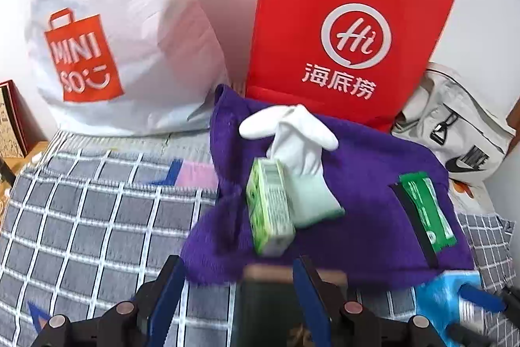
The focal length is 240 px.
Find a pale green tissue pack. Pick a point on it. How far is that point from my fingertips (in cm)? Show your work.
Where the fingertips would meet: at (238, 262), depth ≈ 13.1 cm
Pale green tissue pack: at (272, 227), depth ≈ 17.6 cm
Forward = object depth - fingertip depth = 17.6 - 13.1 = 4.5 cm
Right of the fingertips ≈ 2.5 cm
Down from the fingertips ≈ -1.4 cm
Total distance = sqrt(forward^2 + right^2 + down^2) = sqrt(4.5^2 + 2.5^2 + (-1.4)^2) = 5.3 cm
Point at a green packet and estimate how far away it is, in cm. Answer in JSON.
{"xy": [418, 187], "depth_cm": 28.6}
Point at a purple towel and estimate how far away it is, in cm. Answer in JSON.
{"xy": [372, 243], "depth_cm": 24.0}
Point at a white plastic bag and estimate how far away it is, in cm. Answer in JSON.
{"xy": [125, 52], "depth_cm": 15.8}
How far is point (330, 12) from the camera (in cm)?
18.4
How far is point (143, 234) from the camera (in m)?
0.218
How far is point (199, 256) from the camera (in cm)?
18.0
